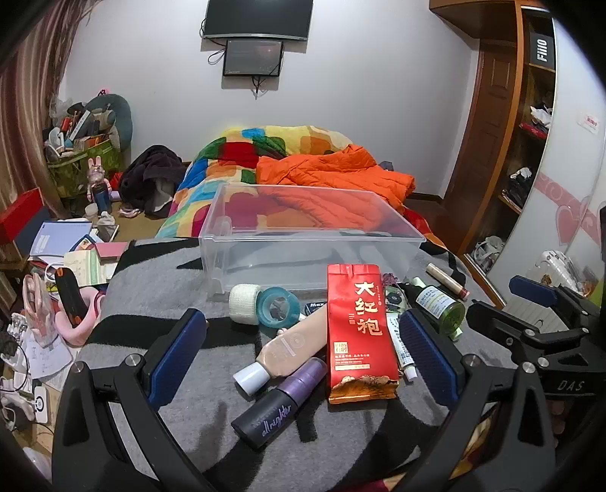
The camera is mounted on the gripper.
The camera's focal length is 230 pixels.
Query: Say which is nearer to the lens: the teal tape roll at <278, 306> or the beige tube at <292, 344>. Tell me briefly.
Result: The beige tube, I think.
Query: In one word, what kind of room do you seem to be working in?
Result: Bedroom
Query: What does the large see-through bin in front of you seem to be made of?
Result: Clear plastic
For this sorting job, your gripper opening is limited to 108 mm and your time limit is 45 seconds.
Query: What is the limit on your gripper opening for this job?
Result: My gripper opening is limited to 108 mm.
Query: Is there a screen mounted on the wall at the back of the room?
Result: Yes, there is.
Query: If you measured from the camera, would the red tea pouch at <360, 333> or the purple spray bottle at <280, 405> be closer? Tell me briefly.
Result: Should be the purple spray bottle.
